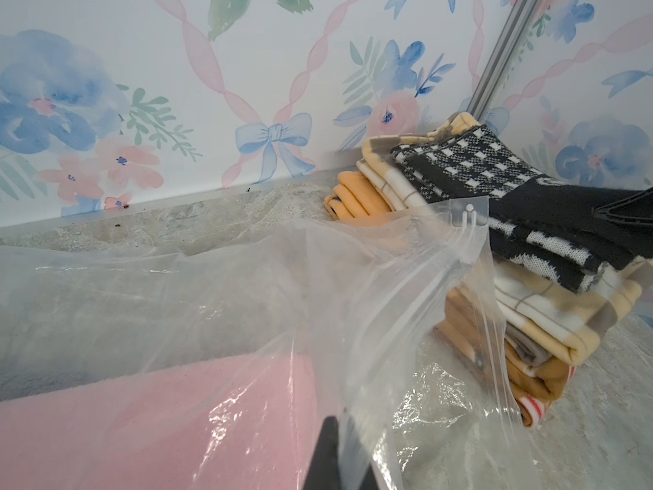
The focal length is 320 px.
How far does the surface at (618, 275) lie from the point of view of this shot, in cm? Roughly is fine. approximately 42 cm
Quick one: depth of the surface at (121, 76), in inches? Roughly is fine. approximately 17 in
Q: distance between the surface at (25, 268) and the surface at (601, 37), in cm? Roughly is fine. approximately 94 cm
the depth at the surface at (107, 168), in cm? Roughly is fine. approximately 48 cm
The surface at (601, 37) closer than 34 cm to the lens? nope
